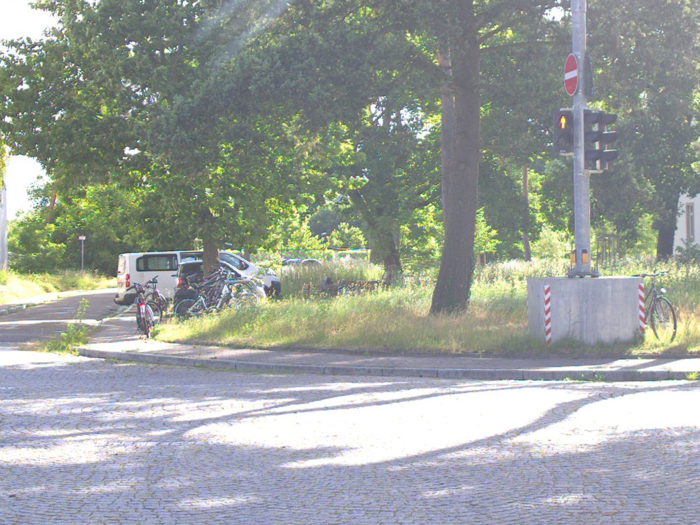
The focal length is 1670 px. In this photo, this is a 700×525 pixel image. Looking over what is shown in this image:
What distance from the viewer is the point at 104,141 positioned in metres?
42.4

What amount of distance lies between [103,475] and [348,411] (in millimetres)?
4755

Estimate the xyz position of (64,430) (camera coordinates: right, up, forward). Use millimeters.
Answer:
(-2499, -1467, 14648)

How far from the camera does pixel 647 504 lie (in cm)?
1020

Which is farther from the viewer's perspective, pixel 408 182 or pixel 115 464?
pixel 408 182

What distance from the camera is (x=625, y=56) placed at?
32.7 meters

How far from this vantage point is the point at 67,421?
15434mm

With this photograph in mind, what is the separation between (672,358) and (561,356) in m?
1.52

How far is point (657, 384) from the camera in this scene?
19867 millimetres

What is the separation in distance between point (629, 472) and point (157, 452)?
12.2 feet

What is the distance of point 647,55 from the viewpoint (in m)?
32.4

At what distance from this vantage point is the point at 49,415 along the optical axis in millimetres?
16017

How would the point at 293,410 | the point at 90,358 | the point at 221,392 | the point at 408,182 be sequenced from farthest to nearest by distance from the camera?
the point at 408,182 → the point at 90,358 → the point at 221,392 → the point at 293,410

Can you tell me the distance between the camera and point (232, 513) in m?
9.96

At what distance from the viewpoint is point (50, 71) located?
43155 mm

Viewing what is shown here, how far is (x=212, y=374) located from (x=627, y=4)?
9065 millimetres

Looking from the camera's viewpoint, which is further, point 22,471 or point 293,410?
point 293,410

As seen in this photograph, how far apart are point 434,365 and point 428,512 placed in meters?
12.8

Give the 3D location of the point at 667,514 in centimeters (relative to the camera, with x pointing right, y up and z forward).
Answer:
(186, -146, 980)

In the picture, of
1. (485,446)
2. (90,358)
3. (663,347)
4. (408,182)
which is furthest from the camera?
(408,182)

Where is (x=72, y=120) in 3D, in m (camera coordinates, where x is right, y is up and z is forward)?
(-7.20, 3.67, 43.35)

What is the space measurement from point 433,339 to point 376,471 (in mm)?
13707

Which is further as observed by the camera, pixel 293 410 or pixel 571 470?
pixel 293 410
